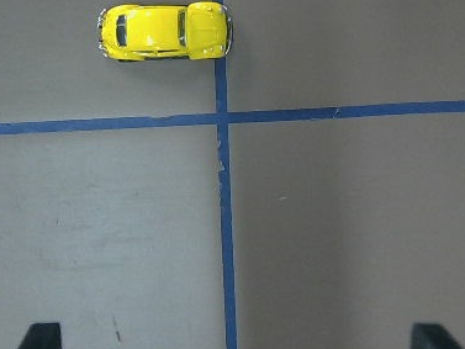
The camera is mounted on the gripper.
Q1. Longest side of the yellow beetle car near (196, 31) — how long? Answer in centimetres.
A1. Roughly 11 centimetres at its longest.

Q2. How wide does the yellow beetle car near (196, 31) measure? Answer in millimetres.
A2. Close to 43 millimetres.

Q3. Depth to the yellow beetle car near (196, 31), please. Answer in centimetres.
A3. 47 centimetres.

